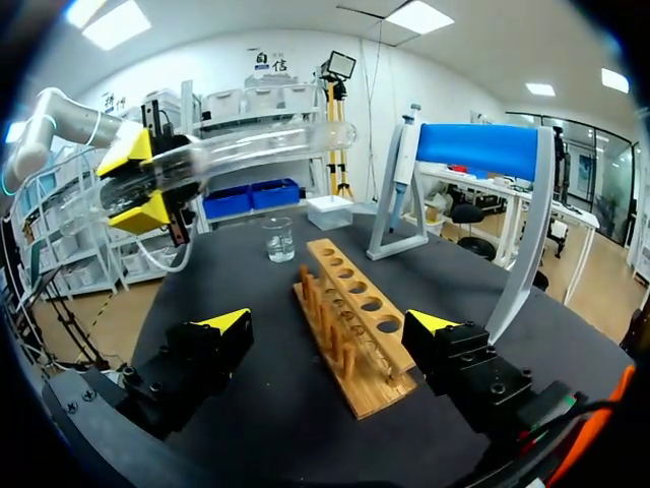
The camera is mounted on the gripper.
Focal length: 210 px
<question>How far back from the lens is the spot at (218, 239)? [m] A rough figure will do.</question>
<answer>0.61 metres</answer>
<question>Let me know the depth of the spot at (428, 313). [m] A rough figure will do.</question>
<answer>0.28 metres</answer>
<question>The spot at (493, 228) is how far from the camera? [m] A rough figure will do.</question>
<answer>2.40 metres</answer>
<question>How far away from the viewer does the spot at (237, 204) sit? [m] A rough figure will do.</question>
<answer>1.67 metres</answer>
